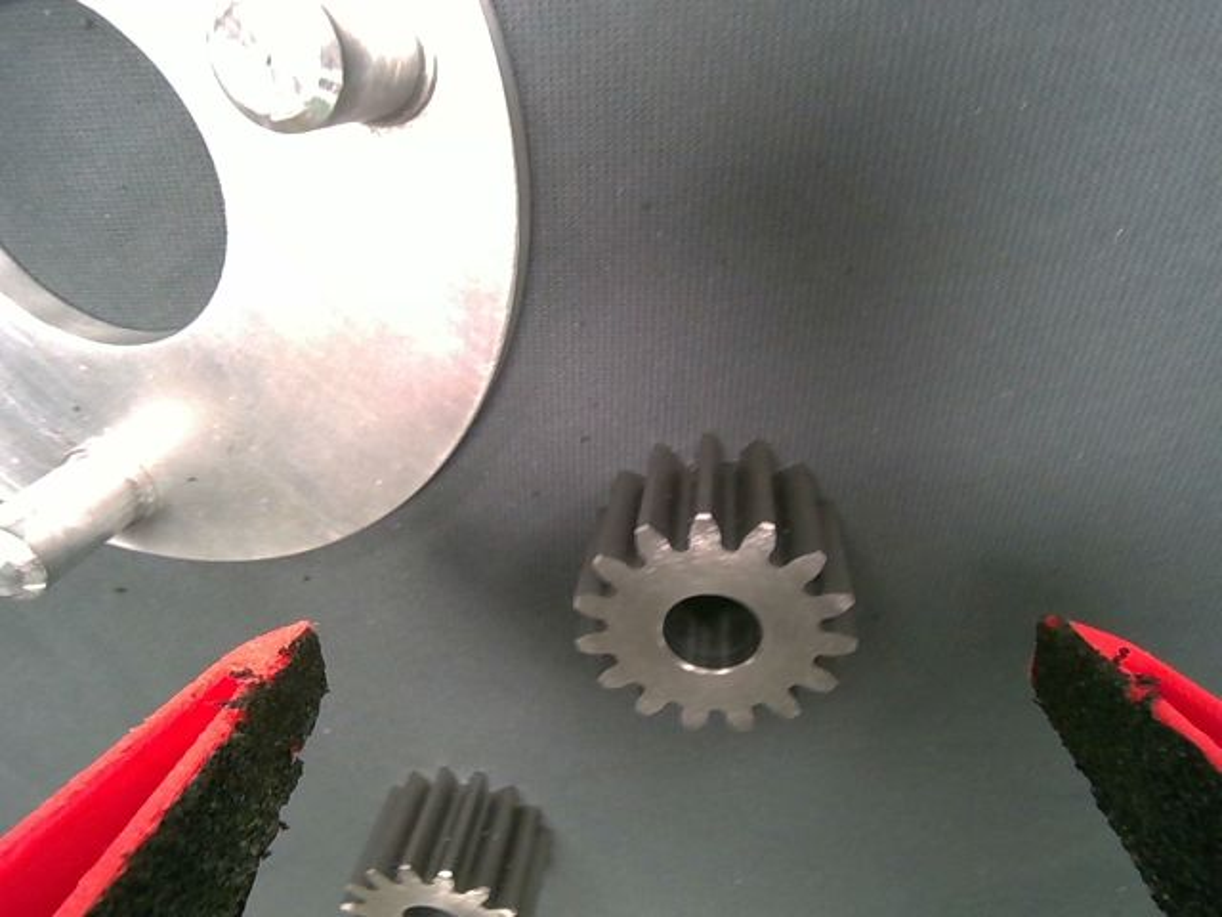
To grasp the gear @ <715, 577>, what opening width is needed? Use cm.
Probably around 4.0 centimetres.
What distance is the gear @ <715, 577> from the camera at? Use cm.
Somewhere near 10.5 centimetres.
